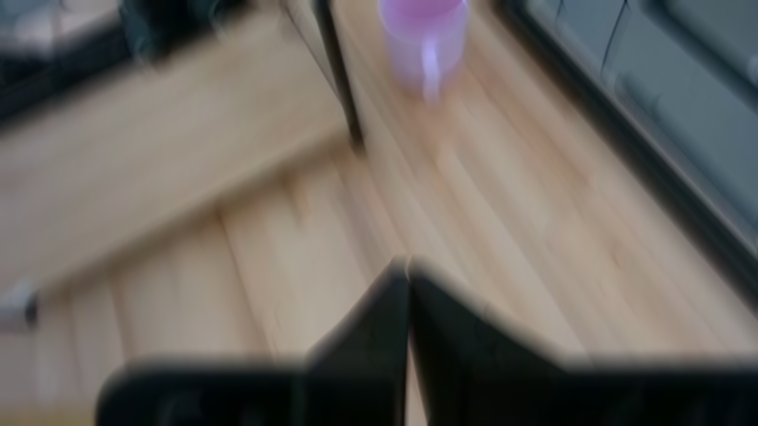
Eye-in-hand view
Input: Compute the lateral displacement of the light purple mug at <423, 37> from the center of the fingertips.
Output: right: 1.3 inches
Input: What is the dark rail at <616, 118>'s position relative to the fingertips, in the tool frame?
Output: right: 8.8 inches; up: 0.6 inches; forward: 11.3 inches
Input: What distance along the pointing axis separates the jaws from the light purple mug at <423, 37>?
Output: about 11.4 inches
